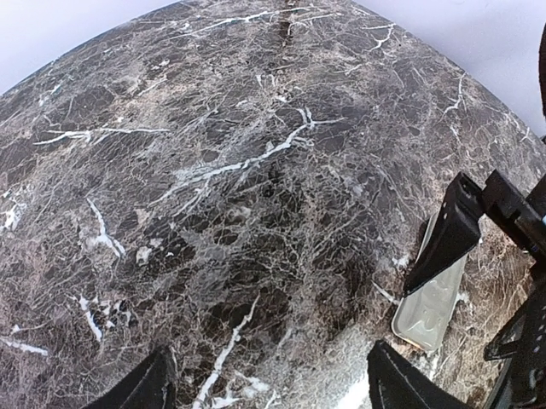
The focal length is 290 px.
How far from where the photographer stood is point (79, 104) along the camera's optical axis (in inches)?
11.52

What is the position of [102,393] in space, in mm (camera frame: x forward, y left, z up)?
(166, 123, -142)

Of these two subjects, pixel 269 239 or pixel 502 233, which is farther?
pixel 502 233

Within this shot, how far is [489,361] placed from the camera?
0.652 ft

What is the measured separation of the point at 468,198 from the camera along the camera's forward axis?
0.466ft

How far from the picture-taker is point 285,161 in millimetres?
278

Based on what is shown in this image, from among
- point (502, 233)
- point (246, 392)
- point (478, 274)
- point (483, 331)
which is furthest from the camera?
point (502, 233)

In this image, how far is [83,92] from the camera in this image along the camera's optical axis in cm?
30.2

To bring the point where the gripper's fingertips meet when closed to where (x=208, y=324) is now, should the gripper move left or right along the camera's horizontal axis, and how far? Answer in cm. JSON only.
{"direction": "left", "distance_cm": 4.5}

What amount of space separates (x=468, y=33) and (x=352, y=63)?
1.006 ft

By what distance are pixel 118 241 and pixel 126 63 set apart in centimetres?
25.6

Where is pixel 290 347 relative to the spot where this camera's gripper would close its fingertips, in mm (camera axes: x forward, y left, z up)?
(108, -16, -52)

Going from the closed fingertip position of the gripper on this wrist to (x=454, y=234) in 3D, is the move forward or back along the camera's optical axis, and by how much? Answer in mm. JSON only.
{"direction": "forward", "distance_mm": 42}

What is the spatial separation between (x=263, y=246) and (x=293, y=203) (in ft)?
0.162

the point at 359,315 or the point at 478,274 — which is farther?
the point at 478,274

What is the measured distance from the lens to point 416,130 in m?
0.325

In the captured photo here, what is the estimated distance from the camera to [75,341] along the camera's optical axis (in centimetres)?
18.0

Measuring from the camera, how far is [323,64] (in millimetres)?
365

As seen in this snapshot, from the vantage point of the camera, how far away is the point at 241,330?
0.668 ft

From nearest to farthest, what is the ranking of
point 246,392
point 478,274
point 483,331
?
point 246,392 → point 483,331 → point 478,274

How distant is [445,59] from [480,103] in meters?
0.123

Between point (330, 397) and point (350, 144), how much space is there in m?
0.242

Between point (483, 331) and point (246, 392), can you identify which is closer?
point (246, 392)

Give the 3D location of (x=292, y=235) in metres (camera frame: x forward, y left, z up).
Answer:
(0.243, -0.022, -0.025)

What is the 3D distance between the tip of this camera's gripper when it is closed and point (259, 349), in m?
0.118

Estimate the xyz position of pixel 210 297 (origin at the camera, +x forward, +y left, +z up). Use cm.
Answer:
(21.2, 4.2, -7.0)
